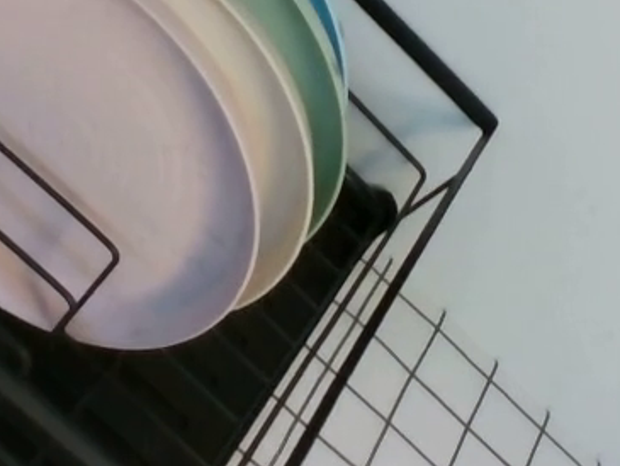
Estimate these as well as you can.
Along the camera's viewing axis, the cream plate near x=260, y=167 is 37.5 centimetres out.
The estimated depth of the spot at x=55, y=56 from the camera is 36.5 centimetres.
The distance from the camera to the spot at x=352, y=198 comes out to 63.4 centimetres.
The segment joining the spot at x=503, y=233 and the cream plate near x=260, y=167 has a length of 26.6 centimetres.
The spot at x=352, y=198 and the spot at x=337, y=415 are 13.3 centimetres apart.
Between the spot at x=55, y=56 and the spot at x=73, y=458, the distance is 20.0 centimetres.
